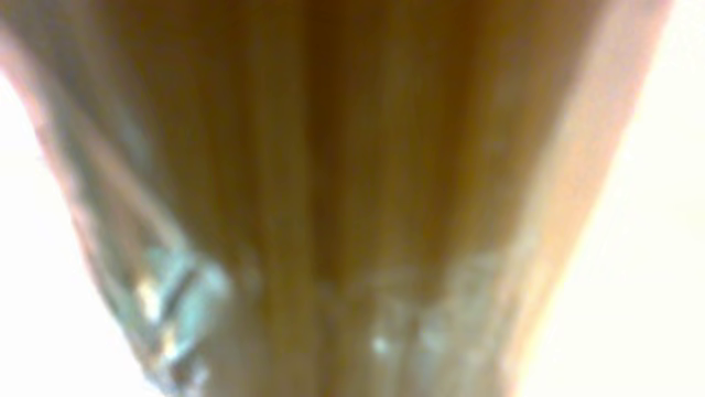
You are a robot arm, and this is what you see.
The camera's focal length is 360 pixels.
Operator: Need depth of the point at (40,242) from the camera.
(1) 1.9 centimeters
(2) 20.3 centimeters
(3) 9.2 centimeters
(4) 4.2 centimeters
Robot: (2)
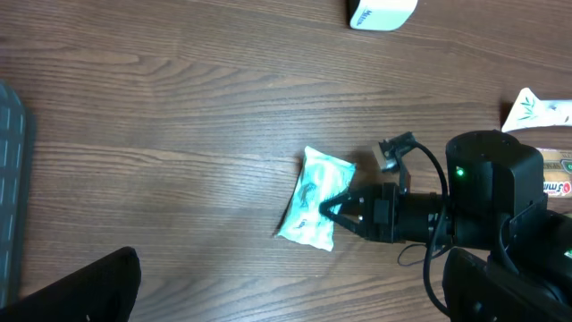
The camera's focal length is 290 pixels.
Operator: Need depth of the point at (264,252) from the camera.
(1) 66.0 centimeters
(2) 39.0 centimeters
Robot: (2)
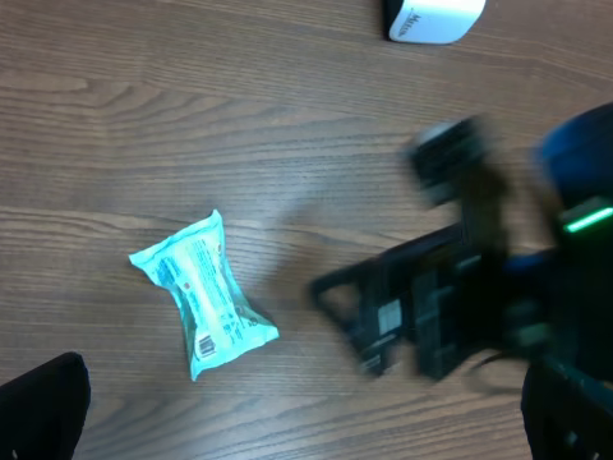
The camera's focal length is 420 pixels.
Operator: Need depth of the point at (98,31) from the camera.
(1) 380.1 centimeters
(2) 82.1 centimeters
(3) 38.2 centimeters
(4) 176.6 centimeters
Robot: (3)
